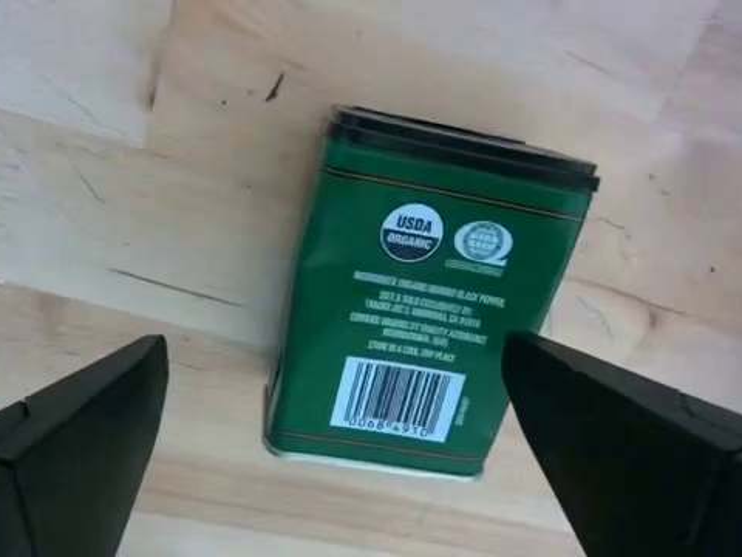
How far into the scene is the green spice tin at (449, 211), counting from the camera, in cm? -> Roughly 10.3 cm.
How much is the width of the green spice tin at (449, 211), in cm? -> Roughly 5.7 cm.
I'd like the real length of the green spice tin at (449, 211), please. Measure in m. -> Approximately 0.081 m.
